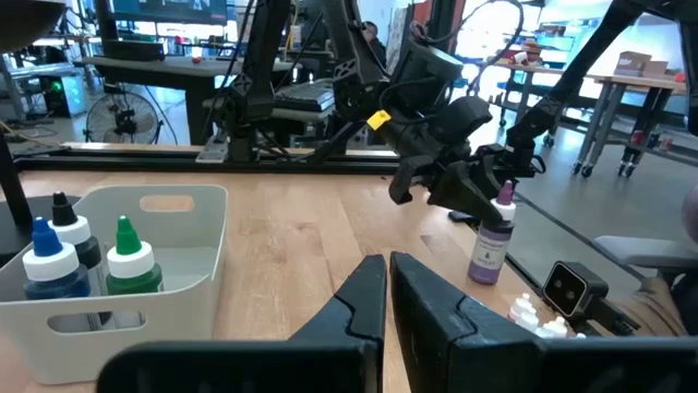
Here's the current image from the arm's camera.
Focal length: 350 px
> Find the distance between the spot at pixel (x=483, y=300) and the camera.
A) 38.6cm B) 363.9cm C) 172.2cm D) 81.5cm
A) 38.6cm
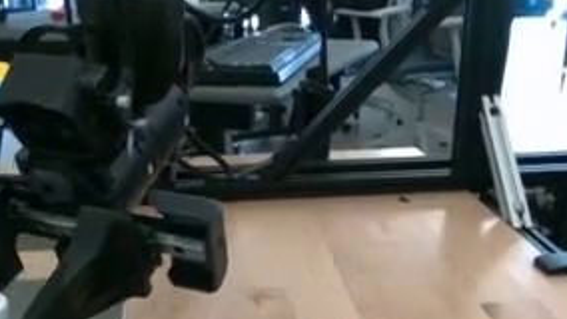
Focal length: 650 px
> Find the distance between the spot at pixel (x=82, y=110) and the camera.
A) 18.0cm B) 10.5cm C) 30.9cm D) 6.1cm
C) 30.9cm
